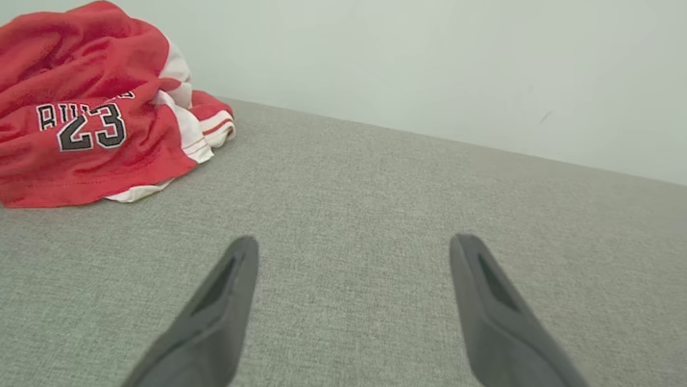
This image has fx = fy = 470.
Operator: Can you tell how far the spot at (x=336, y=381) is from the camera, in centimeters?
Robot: 21.2 centimeters
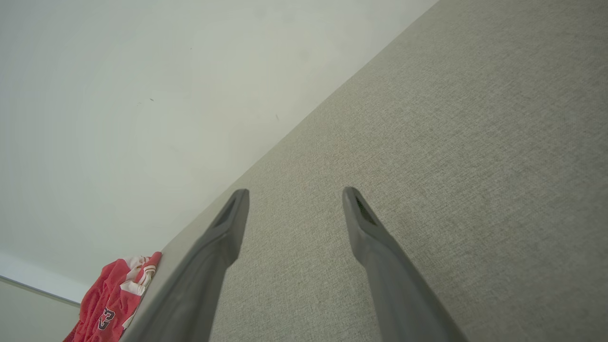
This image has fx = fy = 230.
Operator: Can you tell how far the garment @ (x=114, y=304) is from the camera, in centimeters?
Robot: 44.8 centimeters
